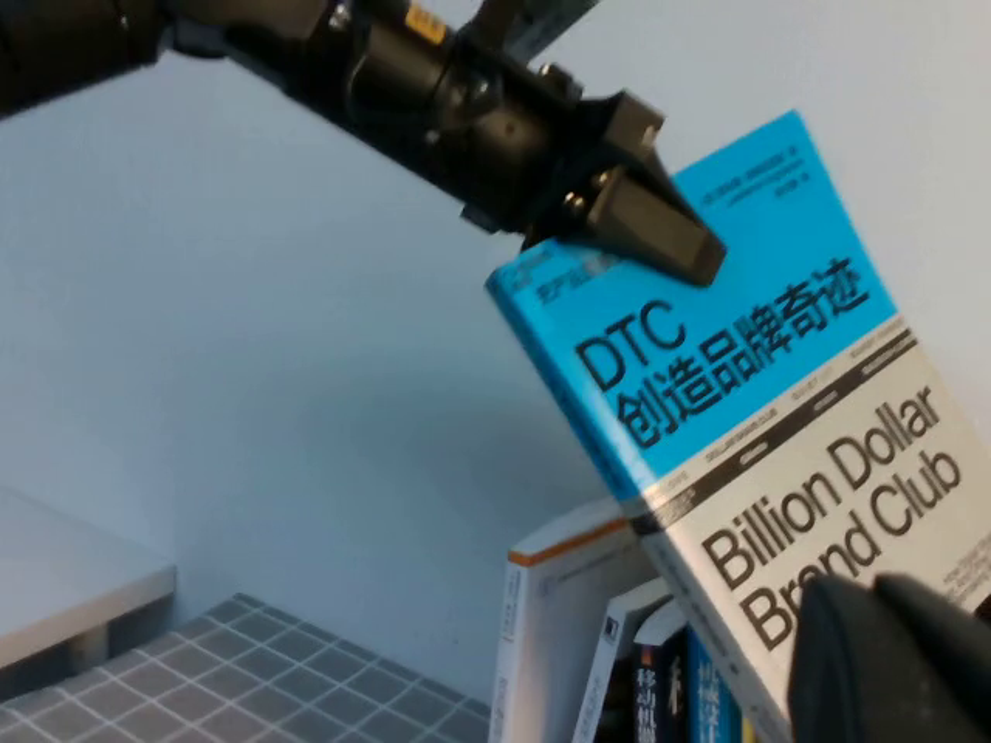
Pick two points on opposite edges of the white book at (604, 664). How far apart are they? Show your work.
Physical span ~ 7.9 cm
Edges: (579, 711), (650, 581)
Span in pixels = sqrt((650 - 579)**2 + (711 - 581)**2) = 148 px
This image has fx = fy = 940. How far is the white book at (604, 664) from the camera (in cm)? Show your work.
Distance from the camera = focal length * physical span / span in pixels = 940 * 7.9 / 148 = 50.2 cm
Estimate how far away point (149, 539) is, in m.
1.019
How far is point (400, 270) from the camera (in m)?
0.775
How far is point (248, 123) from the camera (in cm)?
82.7
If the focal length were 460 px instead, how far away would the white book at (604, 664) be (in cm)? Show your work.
Distance from the camera = focal length * physical span / span in pixels = 460 * 7.9 / 148 = 24.6 cm
